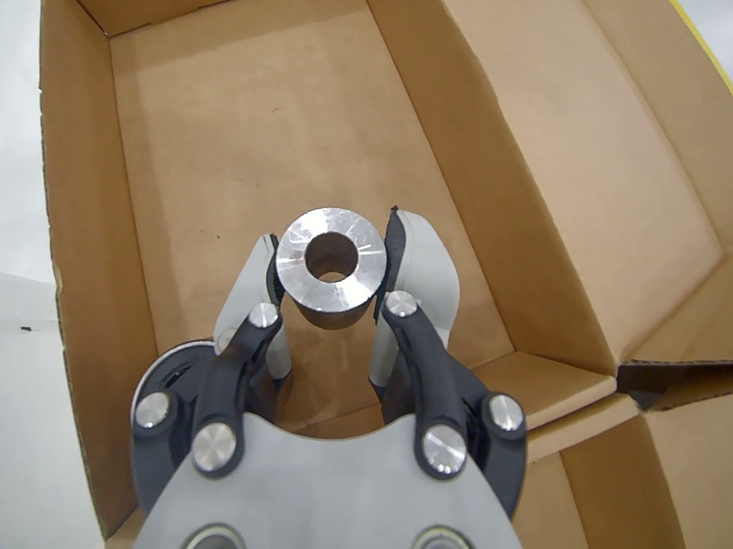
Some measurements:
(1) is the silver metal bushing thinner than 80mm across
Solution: Yes
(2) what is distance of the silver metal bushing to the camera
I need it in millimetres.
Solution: 101
